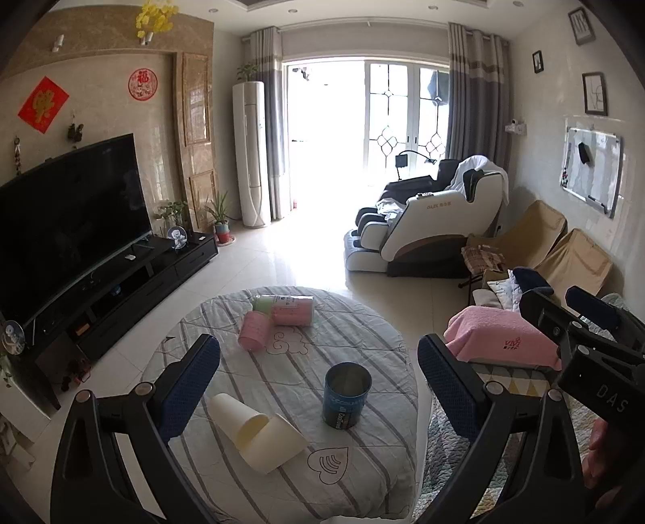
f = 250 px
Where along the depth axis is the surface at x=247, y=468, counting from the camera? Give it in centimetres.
27.3 cm from the camera.
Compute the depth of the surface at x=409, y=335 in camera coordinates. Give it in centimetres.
That's 143.2 cm.
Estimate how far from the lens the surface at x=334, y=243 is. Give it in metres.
Depth: 2.497 m.
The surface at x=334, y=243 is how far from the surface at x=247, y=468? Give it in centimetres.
It comes to 230.4 cm.
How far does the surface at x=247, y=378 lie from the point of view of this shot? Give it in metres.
Approximately 0.429 m.
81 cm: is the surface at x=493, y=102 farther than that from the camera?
Yes
